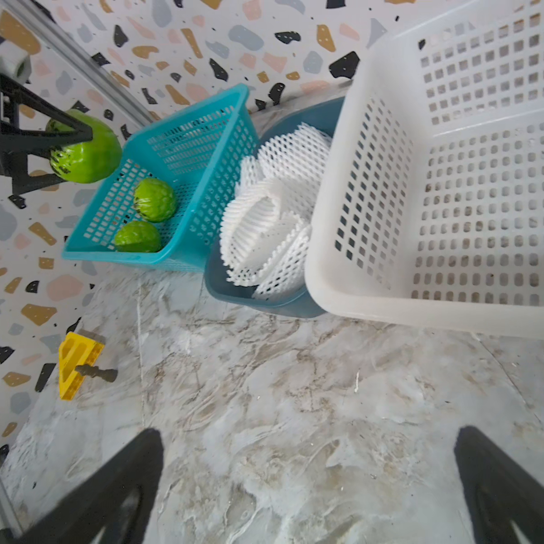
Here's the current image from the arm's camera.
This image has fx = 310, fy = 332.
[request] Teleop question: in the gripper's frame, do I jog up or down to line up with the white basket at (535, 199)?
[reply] up
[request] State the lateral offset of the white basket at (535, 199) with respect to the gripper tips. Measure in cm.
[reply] right by 18.2cm
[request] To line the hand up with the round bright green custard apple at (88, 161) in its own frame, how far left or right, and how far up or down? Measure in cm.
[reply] left by 25.3cm; up by 3.7cm
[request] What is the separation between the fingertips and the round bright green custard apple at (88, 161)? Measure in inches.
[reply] 15.3in
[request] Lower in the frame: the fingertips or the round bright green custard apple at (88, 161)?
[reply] the fingertips
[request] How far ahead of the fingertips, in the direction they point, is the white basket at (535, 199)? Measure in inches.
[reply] 7.3in
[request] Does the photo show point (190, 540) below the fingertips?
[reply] yes
